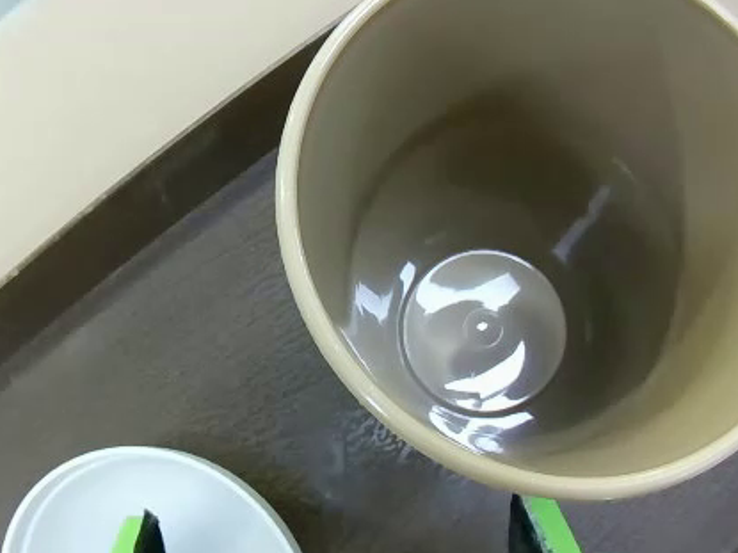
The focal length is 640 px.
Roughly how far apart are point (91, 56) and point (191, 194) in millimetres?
94

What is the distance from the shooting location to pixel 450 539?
0.754 feet

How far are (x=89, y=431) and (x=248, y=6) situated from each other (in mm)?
201

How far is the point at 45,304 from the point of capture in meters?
0.24

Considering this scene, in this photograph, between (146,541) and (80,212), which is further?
(80,212)

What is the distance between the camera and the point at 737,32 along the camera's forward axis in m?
0.11

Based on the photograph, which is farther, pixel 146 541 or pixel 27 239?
pixel 27 239

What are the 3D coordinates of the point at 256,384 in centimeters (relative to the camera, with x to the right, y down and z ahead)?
(-4.2, 4.1, 23.9)

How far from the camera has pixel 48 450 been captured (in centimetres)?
22.6

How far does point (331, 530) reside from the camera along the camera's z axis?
0.23 metres

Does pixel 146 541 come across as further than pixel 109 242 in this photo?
No

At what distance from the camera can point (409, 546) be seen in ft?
0.75

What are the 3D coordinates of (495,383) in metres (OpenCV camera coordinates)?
(0.042, 0.035, 0.208)

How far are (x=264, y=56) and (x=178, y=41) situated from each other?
1.64 inches

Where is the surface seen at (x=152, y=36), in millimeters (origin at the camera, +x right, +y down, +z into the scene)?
(-99, -113, 275)

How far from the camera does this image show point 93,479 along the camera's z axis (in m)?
0.21

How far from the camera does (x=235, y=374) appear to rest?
23.9 centimetres

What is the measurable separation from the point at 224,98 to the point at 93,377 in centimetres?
13.0

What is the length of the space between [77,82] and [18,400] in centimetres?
14.7

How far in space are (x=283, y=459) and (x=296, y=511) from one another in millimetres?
20

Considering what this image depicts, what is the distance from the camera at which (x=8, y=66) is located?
27.0cm
